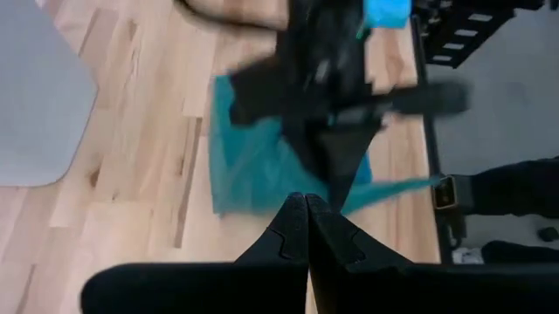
the depth at the spot at <453, 137>? A rough figure will do. 143 centimeters
What's the distance to the spot at <316, 139> from the camera position? A rough figure will do. 22 centimeters
If you stretched a string from the spot at <316, 139> straight to the spot at <453, 137>, how long would it be? A rough figure will do. 147 centimeters
Give the depth of the spot at <443, 64> relative to the camera. A rough figure will do. 75 centimeters
Is the spot at <376, 36> farther from the camera than the spot at <296, 146>? Answer yes or no. Yes
